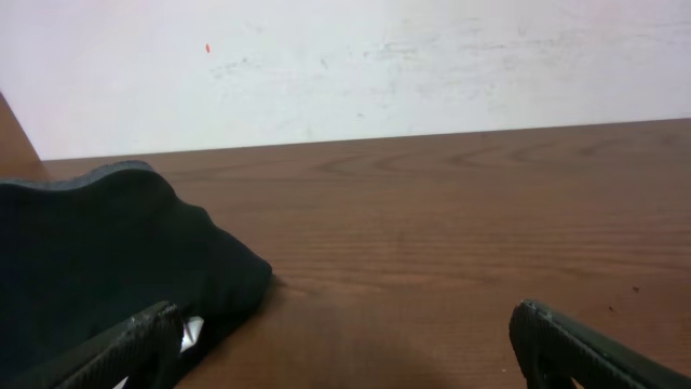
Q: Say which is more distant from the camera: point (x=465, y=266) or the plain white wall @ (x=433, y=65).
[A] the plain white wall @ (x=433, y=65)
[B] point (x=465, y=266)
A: A
